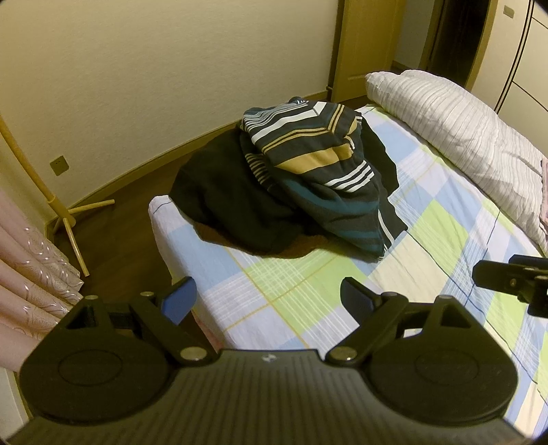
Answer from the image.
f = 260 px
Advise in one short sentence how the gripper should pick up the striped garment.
Pinch a raised fold of the fabric gently and lift it slowly, taking care not to catch the cloth beneath it.
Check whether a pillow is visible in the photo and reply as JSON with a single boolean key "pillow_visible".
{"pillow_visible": true}
Please tell me the depth of the point at x=184, y=230 as seen from the camera. [m]
0.439 m.
Does the plain black garment at x=233, y=198 lie beyond 0.8 m of the camera? (Y/N)
N.
I'd like the distance from the camera to the point at x=445, y=276. [m]
0.450 m.
Of the point at x=128, y=226 and the point at x=351, y=188, which sits deeper in the scene?
The point at x=128, y=226.
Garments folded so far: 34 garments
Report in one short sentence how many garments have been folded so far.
So far, 34 garments have been folded.
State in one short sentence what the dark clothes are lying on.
The dark clothes are lying on a bed with a pastel checked cover.
